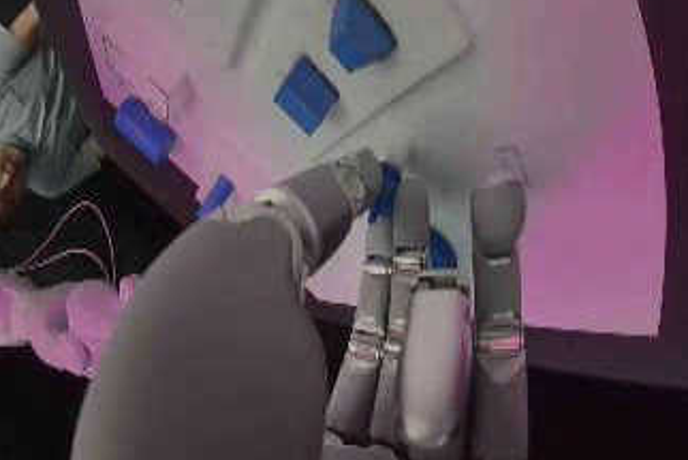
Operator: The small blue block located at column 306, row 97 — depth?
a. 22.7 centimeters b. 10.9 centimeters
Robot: b. 10.9 centimeters
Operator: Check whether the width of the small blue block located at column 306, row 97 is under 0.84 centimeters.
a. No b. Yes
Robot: a. No
